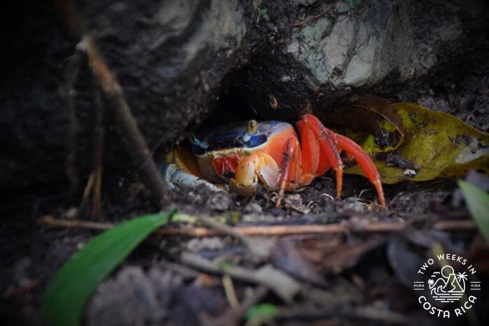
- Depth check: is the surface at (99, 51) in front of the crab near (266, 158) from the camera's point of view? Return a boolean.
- true
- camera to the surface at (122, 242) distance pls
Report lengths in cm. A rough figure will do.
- ~10 cm
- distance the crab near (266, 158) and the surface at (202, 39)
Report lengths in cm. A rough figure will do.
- ~6 cm
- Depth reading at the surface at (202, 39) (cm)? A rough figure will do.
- ~12 cm
